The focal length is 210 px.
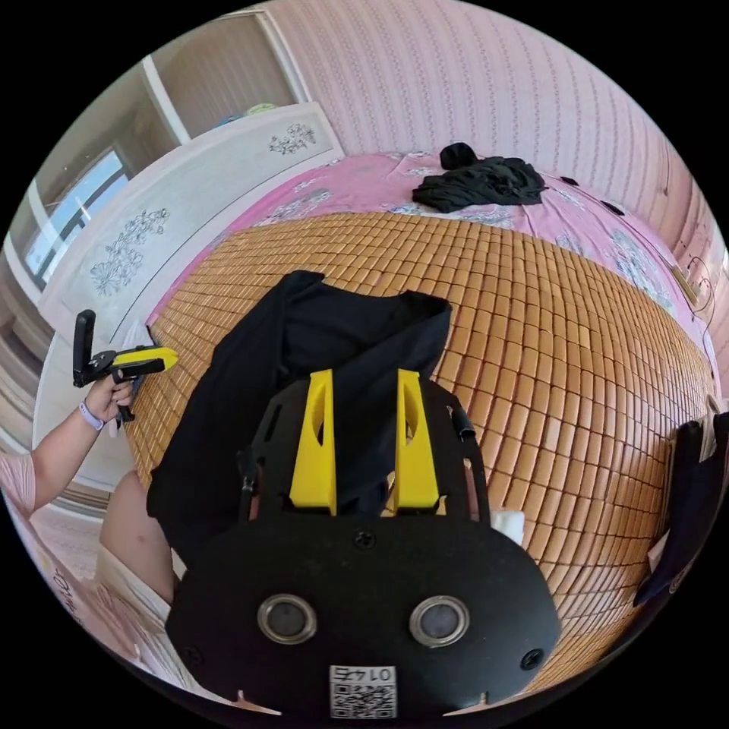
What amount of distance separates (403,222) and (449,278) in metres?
0.218

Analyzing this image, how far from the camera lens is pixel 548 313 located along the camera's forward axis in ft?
0.736

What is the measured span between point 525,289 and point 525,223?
25.2cm

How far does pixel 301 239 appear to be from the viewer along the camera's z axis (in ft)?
1.495

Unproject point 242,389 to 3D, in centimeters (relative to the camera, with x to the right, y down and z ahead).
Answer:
(-16.4, 2.4, 25.7)

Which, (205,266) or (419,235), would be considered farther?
(205,266)

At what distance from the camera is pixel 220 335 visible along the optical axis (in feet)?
1.166

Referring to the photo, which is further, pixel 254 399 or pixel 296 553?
pixel 254 399

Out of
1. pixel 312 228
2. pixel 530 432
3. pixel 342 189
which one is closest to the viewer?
pixel 530 432

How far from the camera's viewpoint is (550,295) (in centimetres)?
23.5

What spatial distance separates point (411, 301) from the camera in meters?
0.279

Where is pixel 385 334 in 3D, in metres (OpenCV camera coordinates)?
(0.025, -0.046, 0.264)

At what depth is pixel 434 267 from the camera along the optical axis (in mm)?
307

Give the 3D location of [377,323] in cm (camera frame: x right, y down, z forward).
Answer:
(1.5, -6.2, 27.5)

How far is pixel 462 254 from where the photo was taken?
313mm

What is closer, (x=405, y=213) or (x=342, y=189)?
(x=405, y=213)

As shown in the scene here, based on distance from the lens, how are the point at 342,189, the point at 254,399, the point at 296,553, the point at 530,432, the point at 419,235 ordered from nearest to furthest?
the point at 296,553 → the point at 530,432 → the point at 254,399 → the point at 419,235 → the point at 342,189

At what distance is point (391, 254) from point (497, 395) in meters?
0.291

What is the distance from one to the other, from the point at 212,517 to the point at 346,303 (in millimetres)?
348

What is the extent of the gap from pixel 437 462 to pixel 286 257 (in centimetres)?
50.1

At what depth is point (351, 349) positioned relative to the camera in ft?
0.860

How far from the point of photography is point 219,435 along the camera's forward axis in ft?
0.786

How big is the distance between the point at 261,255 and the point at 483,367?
0.561 m
